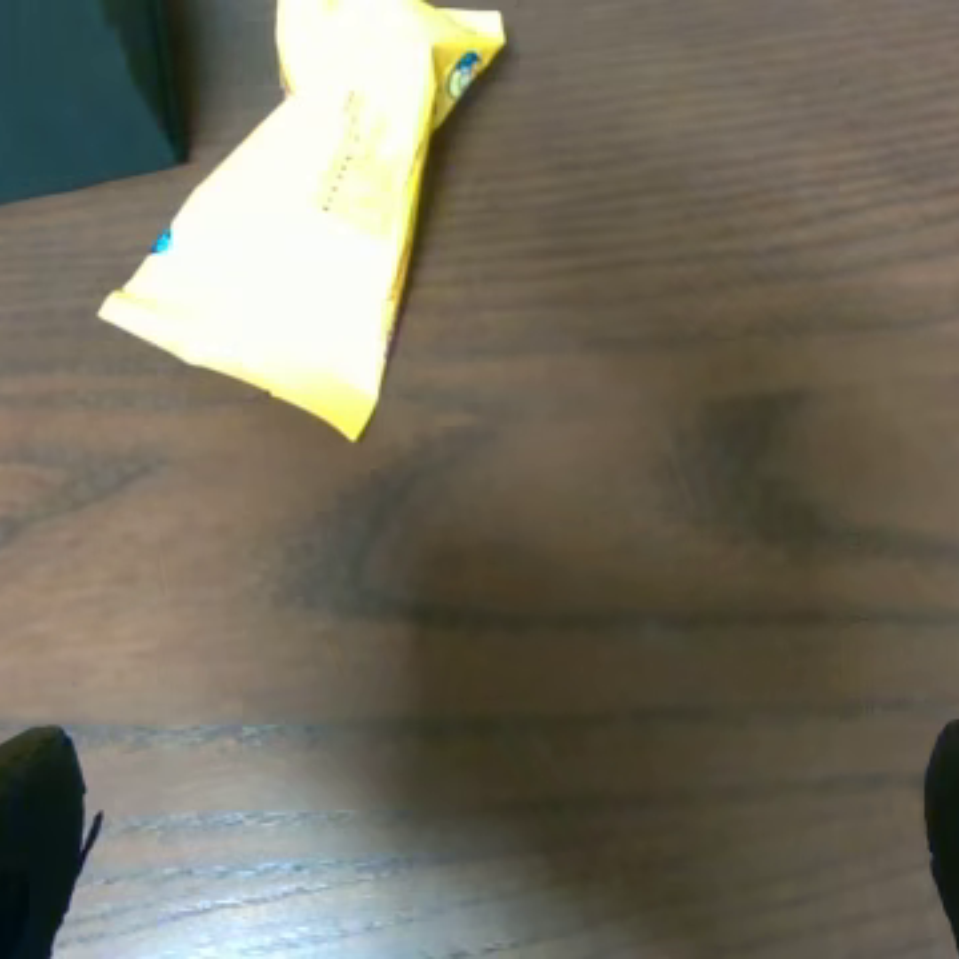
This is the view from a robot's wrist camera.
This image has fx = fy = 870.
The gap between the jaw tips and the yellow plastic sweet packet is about 144 millimetres.
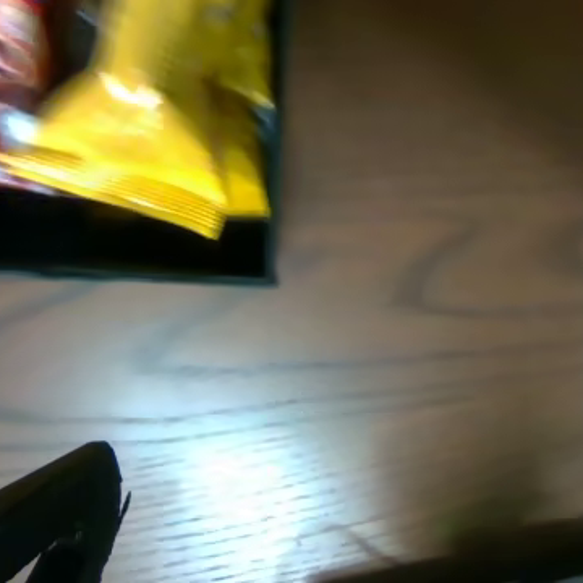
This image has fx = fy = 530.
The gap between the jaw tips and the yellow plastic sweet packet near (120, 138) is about 130 millimetres.
